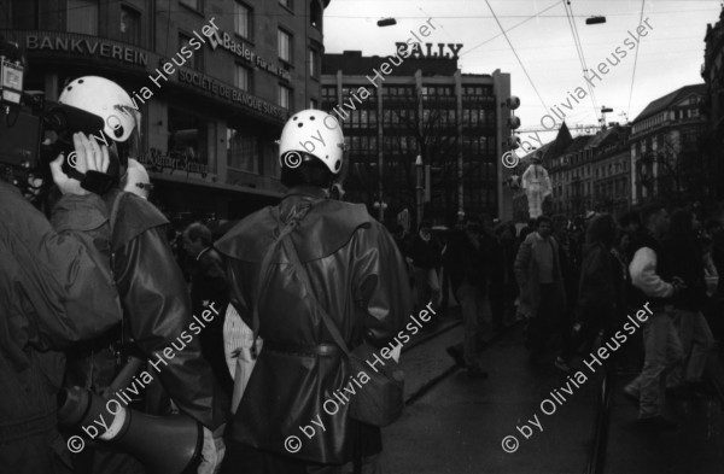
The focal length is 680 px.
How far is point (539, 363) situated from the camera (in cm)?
856

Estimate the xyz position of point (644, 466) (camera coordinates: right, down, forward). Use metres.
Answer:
(1.95, 1.58, 4.66)

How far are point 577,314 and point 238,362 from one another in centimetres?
578

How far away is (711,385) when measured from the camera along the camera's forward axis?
23.4 feet

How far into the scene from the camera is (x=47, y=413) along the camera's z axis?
190 cm

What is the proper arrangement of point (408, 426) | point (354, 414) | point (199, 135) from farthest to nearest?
point (199, 135) > point (408, 426) > point (354, 414)

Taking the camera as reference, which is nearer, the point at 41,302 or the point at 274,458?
the point at 41,302

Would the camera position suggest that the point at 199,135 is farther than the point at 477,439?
Yes

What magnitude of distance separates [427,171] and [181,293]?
41.2 feet

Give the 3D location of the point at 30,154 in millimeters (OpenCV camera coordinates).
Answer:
(-948, -235, 1938)

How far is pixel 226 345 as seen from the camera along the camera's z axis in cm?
327

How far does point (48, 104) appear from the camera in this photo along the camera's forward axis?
224 centimetres

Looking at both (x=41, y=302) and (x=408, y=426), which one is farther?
(x=408, y=426)

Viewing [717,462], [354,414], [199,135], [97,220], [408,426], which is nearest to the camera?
[97,220]

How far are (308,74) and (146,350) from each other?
33875 millimetres

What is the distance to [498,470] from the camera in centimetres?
461

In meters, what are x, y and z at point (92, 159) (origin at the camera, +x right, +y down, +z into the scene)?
(-0.87, -0.25, 2.18)

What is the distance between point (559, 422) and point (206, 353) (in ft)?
10.1

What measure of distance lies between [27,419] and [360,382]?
1.21 m

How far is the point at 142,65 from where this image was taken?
70.4ft

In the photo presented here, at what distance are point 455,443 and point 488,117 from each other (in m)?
77.3

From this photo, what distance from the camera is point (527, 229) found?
12.6m

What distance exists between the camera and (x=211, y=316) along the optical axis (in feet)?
18.8
